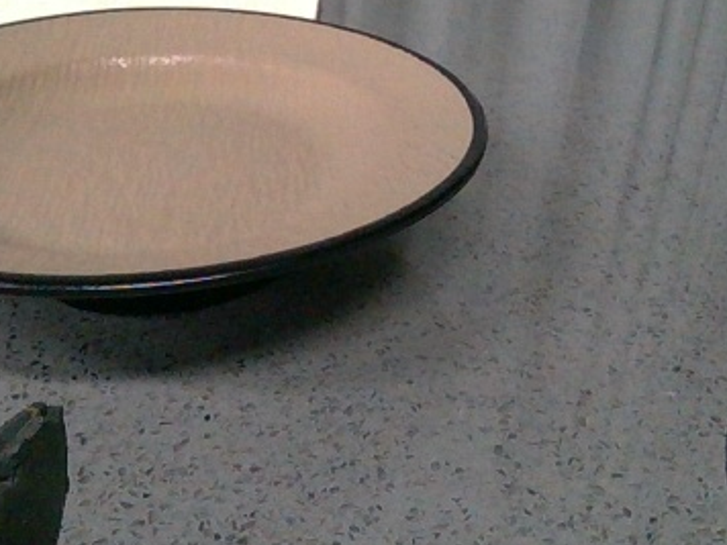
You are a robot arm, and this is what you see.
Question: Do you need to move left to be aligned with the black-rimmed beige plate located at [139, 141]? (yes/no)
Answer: yes

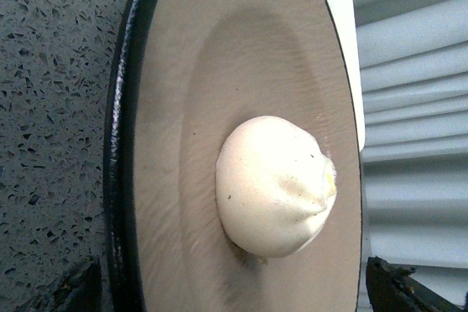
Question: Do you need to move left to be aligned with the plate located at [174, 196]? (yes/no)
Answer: yes

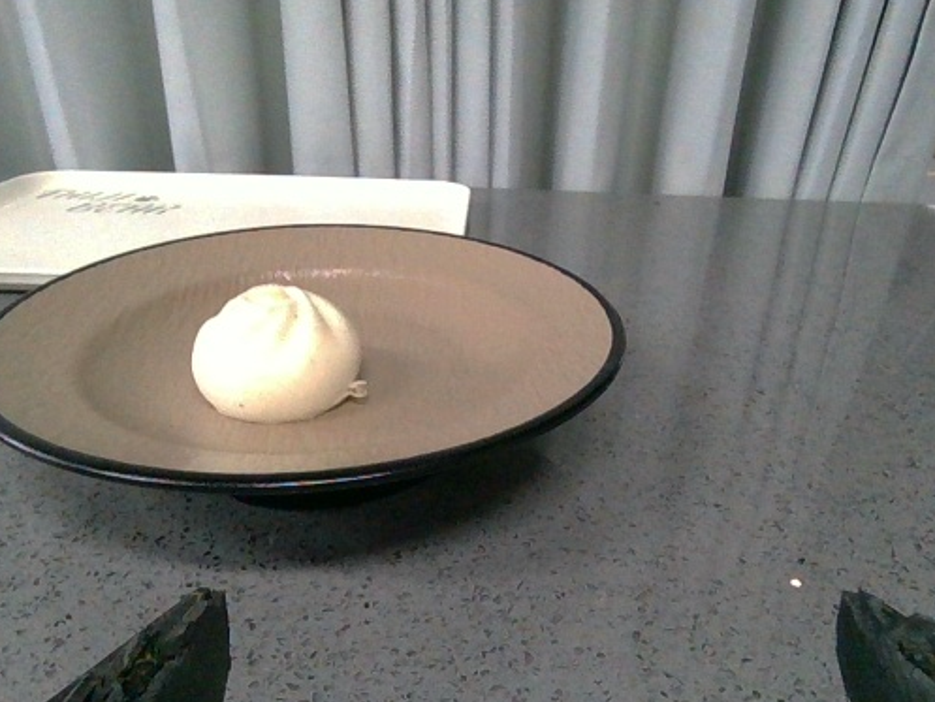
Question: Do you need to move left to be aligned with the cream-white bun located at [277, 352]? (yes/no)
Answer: yes

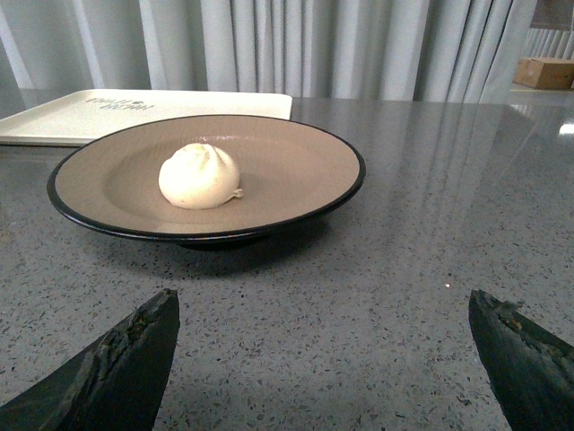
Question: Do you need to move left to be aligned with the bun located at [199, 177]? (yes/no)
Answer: yes

